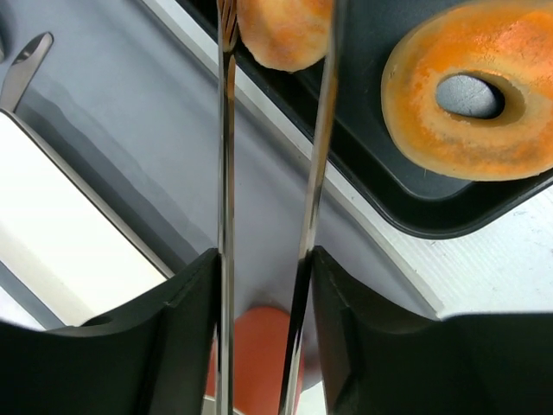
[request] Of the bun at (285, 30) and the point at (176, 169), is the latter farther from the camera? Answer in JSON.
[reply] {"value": true}
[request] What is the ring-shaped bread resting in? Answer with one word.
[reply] Tray
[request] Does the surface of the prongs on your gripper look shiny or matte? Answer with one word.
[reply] Shiny
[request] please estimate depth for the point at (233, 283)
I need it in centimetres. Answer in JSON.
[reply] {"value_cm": 28.6}
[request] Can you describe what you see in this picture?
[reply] I see my gripper's two long metal prongs reaching toward a golden-brown bread roll in a dark tray, with a ring-shaped one beside it, a white-topped object and a knife tip on the left, and a rounded reddish object below.
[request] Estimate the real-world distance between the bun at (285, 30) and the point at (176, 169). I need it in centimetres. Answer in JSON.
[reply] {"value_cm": 13.7}
